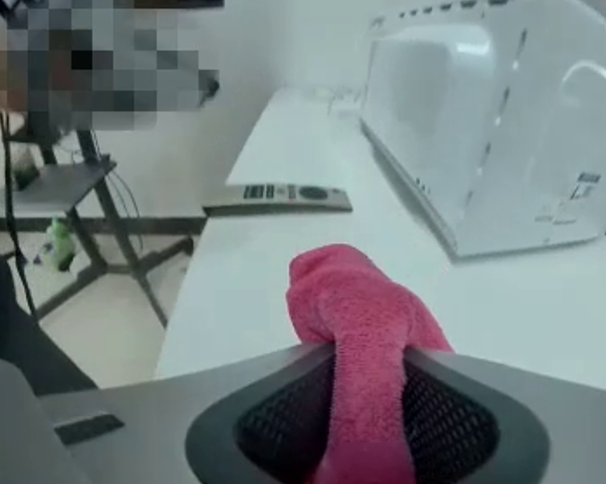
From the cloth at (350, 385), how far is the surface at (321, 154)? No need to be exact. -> About 0.42 meters, straight-line.
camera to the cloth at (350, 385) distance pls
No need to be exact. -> 0.08 meters from the camera.
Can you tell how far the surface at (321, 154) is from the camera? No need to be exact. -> Its depth is about 0.45 meters.
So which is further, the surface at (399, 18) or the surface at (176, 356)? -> I'd go with the surface at (399, 18).
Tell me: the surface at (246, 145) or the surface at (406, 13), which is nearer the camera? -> The surface at (406, 13) is nearer.
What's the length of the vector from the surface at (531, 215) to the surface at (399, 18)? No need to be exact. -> 0.34 meters
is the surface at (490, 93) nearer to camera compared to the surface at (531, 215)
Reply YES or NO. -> YES.
